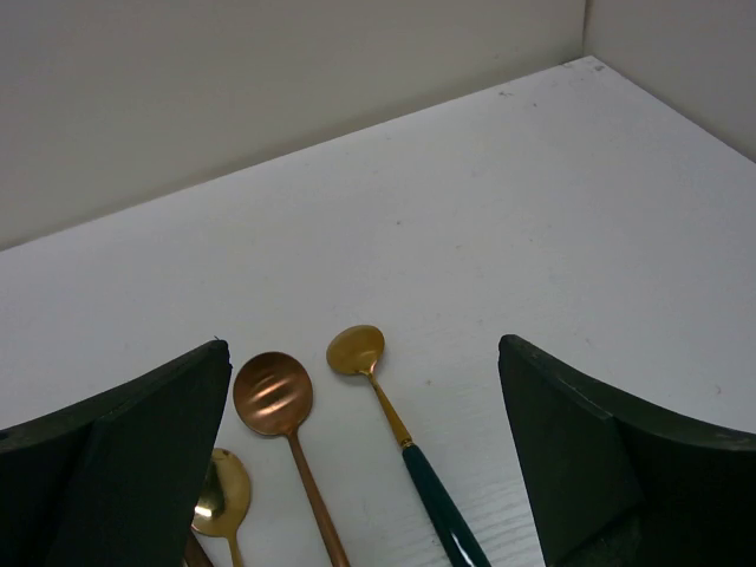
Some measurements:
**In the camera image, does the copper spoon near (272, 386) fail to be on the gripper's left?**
no

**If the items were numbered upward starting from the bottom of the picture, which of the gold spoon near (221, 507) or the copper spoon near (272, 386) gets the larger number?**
the copper spoon

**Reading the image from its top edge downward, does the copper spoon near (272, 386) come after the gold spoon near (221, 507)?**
no

